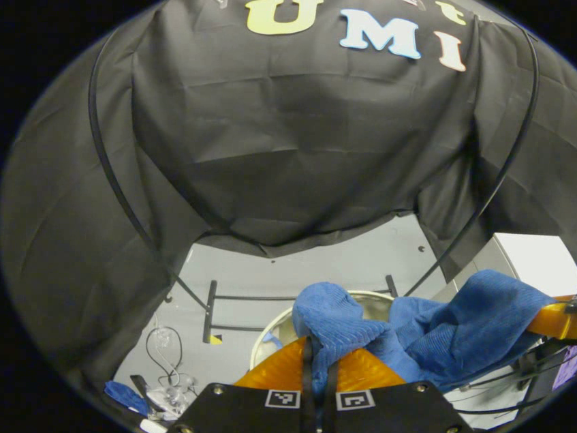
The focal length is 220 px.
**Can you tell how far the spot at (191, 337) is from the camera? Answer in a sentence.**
The estimated depth of the spot at (191, 337) from the camera is 26.9 inches.

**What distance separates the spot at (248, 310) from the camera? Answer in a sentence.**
The depth of the spot at (248, 310) is 31.5 inches.

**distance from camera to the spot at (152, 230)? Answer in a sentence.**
The depth of the spot at (152, 230) is 31.6 inches.

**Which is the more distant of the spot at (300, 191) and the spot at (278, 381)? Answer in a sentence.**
When the spot at (300, 191) and the spot at (278, 381) are compared by camera distance, the farther is the spot at (300, 191).

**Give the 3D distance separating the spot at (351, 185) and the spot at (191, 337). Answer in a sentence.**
Between the spot at (351, 185) and the spot at (191, 337), the distance is 39.9 inches.

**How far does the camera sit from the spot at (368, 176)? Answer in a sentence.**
The depth of the spot at (368, 176) is 36.3 inches.

